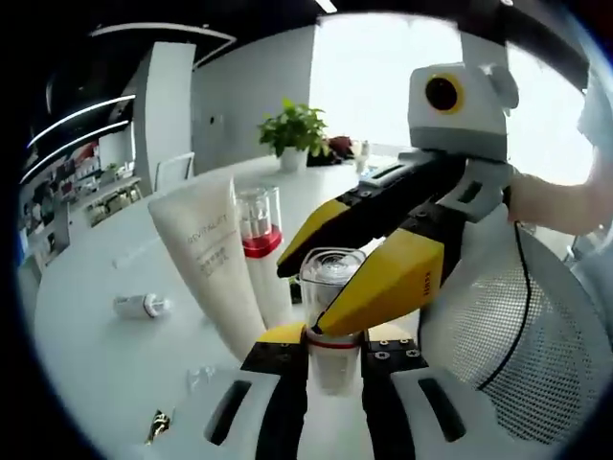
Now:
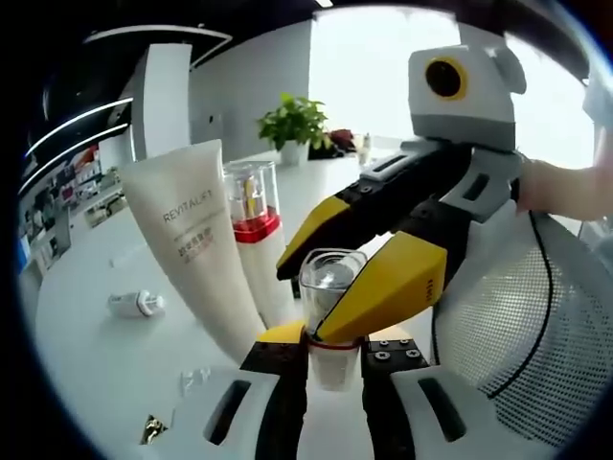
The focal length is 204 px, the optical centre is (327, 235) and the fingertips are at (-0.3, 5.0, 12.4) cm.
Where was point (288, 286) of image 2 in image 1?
[288, 294]
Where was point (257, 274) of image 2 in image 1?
[261, 284]
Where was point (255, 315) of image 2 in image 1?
[258, 319]
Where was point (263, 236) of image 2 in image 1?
[268, 252]
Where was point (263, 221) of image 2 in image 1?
[268, 239]
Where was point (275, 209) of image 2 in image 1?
[278, 227]
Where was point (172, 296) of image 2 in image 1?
[180, 299]
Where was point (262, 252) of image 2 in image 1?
[267, 265]
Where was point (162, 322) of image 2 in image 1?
[168, 323]
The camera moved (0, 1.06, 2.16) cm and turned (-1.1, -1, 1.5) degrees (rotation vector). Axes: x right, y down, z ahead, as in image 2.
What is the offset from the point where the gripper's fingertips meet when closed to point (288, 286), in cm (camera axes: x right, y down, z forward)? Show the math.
Same point in image 1: (288, 294)
Lens distortion: small
Without the rotation = (288, 294) rotated by (1.1, 1, -1.5) degrees = (293, 291)
Shift in x = 293 − 288 = 5 px, too small to triangulate
Depth by eye ≈ 17.8 cm
Right of the camera = (x − centre x) × depth ÷ focal length = (288 − 327) × 17.8 ÷ 204 = -3.4 cm
Down from the camera = (y − centre y) × depth ÷ focal length = (286 − 235) × 17.8 ÷ 204 = 4.5 cm
From the fingertips = (right, down, depth) − fingertips = (-3.4, 4.5, 17.8) − (-0.3, 5.0, 12.4) = (-3.1, -0.5, 5.4) cm
Between the fingers? no
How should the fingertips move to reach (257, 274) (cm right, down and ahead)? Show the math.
Same point in image 1: (261, 284)
Lens distortion: small
Without the rotation = (261, 284) rotated by (1.1, 1, -1.5) degrees = (266, 281)
Shift in x = 266 − 257 = 9 px, too small to triangulate
Depth by eye ≈ 14.0 cm
Right of the camera ≈ -5.1 cm
Down from the camera ≈ 2.8 cm
From the fingertips = (right, down, depth) − fingertips = (-5.1, 2.8, 14.0) − (-0.3, 5.0, 12.4) = (-4.8, -2.2, 1.6) cm
Between the fingers? no
